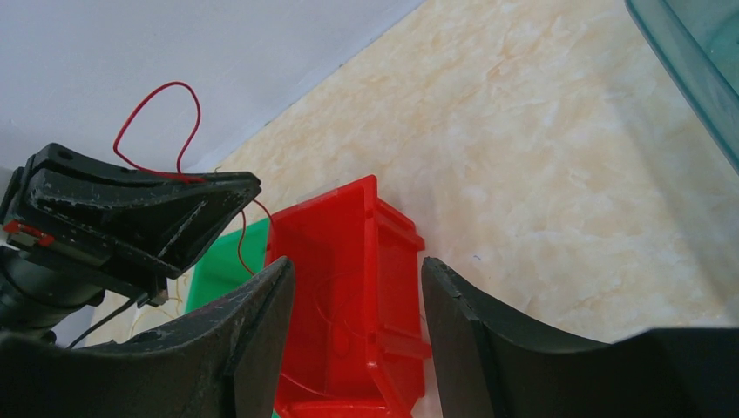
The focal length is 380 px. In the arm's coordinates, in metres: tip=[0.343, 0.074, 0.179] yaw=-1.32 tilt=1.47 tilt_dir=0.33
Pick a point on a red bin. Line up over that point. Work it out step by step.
Red bin: pixel (349, 241)
Where the gripper would land: (509, 341)
Gap right in the picture: about -0.132 m
Gap up in the picture: about 0.115 m
Picture right, in the arm's axes = (cos(yaw), sin(yaw)) = (cos(-1.32), sin(-1.32)) = (0.248, -0.969)
Picture up, in the arm's axes = (-sin(yaw), cos(yaw)) = (0.969, 0.248)
Move = gap right * picture right + gap up * picture up = -0.132 * (0.248, -0.969) + 0.115 * (0.969, 0.248) = (0.079, 0.156) m
Goal = tip + move = (0.343, 0.074) + (0.079, 0.156) = (0.422, 0.230) m
Length of the move = sqrt(0.079^2 + 0.156^2) = 0.175 m
Lined up before the move (within 0.02 m)? 0.175 >= 0.02, so no
